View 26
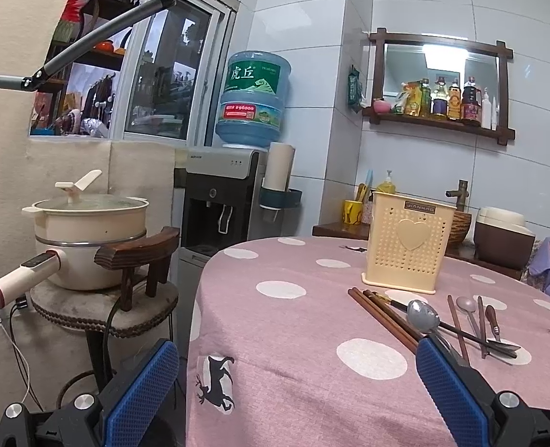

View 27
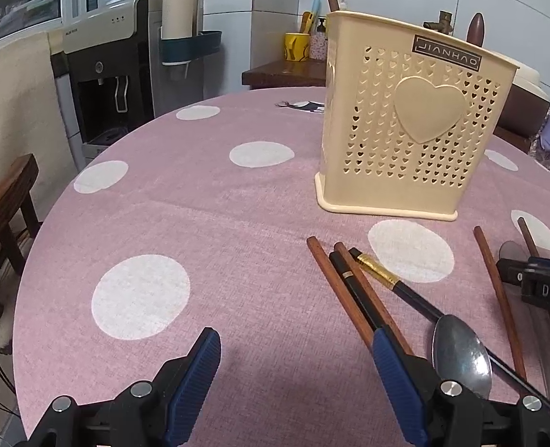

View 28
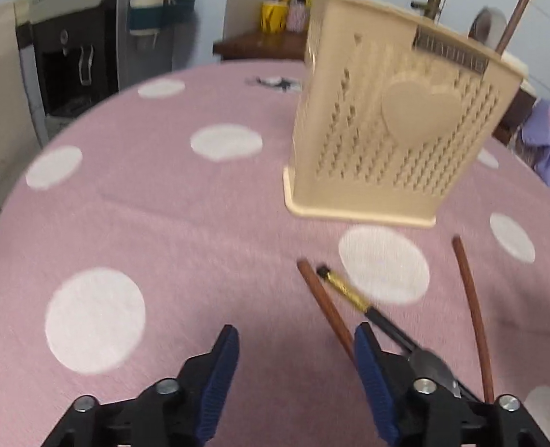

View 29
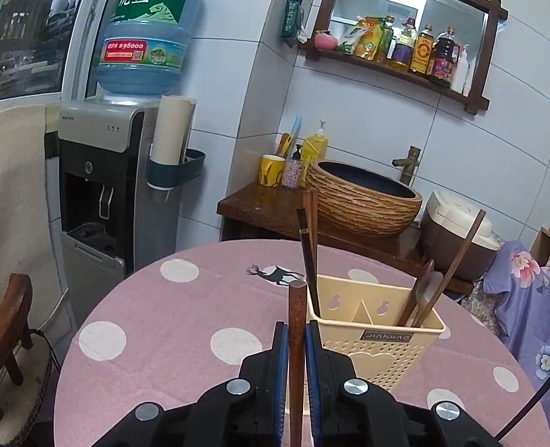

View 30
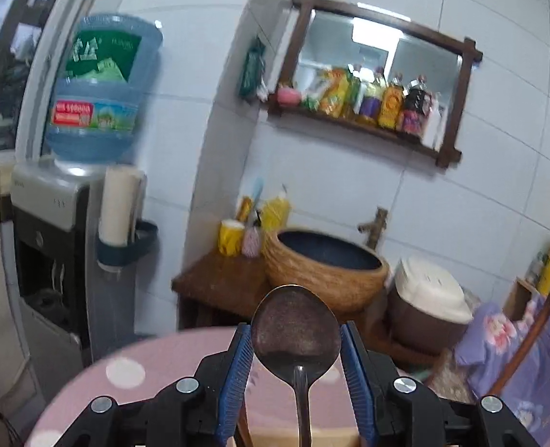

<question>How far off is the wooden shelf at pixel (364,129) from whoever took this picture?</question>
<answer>I'd say 96.9 centimeters.</answer>
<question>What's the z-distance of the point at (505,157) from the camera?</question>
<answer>Estimated at 92.2 centimeters.</answer>
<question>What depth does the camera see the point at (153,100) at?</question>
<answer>Roughly 75.7 centimeters.</answer>
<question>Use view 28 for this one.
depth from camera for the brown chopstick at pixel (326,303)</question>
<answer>16.5 centimeters or so.</answer>
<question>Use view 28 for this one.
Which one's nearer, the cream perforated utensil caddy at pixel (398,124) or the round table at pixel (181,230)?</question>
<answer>The cream perforated utensil caddy is closer to the camera.</answer>
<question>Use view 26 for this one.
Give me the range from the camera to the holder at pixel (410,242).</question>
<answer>The camera is 44.6 centimeters from the holder at pixel (410,242).</answer>
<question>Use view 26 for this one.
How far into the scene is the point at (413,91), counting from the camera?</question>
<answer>About 122.2 centimeters.</answer>
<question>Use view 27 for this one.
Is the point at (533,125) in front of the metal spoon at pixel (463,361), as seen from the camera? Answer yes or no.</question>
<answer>no</answer>
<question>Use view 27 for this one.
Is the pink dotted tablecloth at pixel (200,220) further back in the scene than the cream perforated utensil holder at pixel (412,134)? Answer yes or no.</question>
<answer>yes</answer>
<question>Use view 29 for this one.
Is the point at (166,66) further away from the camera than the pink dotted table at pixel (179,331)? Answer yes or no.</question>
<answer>yes</answer>
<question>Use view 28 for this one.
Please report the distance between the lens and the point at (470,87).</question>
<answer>I'd estimate 13.7 centimeters.</answer>
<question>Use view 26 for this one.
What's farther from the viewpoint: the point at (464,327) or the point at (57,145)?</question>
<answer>The point at (57,145) is the farther one.</answer>
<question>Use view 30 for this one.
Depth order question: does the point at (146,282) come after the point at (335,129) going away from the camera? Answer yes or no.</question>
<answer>no</answer>
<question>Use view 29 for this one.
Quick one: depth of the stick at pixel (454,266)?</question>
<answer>That's 26.5 centimeters.</answer>
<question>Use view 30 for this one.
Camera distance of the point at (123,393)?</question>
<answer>I'd estimate 36.2 centimeters.</answer>
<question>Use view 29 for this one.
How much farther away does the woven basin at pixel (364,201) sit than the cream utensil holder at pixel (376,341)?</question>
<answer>By about 52.5 centimeters.</answer>
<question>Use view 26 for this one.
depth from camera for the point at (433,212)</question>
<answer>Roughly 43.0 centimeters from the viewpoint.</answer>
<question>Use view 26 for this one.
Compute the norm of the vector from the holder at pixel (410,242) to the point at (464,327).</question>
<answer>I get 16.9 centimeters.</answer>
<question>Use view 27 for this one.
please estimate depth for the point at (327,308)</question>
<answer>Somewhere near 16.6 centimeters.</answer>
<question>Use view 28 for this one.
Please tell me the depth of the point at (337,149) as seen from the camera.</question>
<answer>The camera is 18.2 centimeters from the point at (337,149).</answer>
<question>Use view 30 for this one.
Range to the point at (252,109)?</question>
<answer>Approximately 102.7 centimeters.</answer>
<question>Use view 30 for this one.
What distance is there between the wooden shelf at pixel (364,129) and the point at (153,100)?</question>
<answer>It comes to 69.3 centimeters.</answer>
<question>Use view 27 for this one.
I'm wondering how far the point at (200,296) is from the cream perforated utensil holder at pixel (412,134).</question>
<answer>Just about 18.1 centimeters.</answer>
